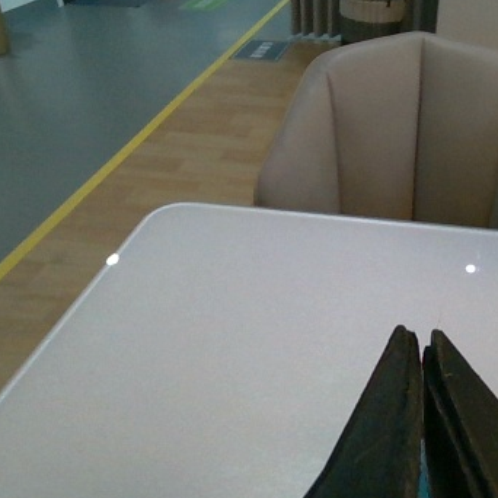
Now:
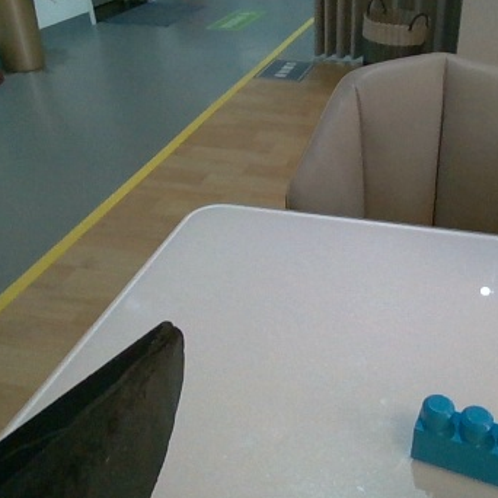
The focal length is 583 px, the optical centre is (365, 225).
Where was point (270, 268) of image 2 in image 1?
[236, 271]
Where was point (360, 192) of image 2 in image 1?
[334, 182]
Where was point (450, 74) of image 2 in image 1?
[427, 55]
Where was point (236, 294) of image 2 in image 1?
[198, 302]
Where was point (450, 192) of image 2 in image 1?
[431, 179]
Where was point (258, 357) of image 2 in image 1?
[221, 374]
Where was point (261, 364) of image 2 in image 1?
[224, 382]
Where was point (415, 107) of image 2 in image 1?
[390, 91]
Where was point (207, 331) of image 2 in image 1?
[165, 345]
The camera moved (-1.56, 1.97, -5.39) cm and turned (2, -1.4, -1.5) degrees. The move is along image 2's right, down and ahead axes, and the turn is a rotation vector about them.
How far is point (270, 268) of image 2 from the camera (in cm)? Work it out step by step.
Match in image 1: (236, 271)
Lens distortion: small
With the camera's turn undone = (236, 271) rotated by (-2, 1.4, 1.5) degrees = (249, 288)
Shift in x = 249 − 270 = -21 px
Pixels from centre = 249 − 365 = -116 px
Depth = (focal length × move right − pixels from centre × move ahead) / shift = (583 × (-1.56) − (-116) × (-5.39)) / (-21) = (-909.48 − 625.24) / (-21) = -1534.72 / (-21) = 73.1 cm
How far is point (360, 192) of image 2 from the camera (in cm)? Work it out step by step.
Match in image 1: (334, 182)
Lens distortion: small
With the camera's turn undone = (334, 182) rotated by (-2, 1.4, 1.5) degrees = (349, 202)
Shift in x = 349 − 360 = -11 px
Pixels from centre = 349 − 365 = -16 px
Depth = (focal length × move right − pixels from centre × move ahead) / shift = (583 × (-1.56) − (-16) × (-5.39)) / (-11) = (-909.48 − 86.24) / (-11) = -995.72 / (-11) = 90.5 cm
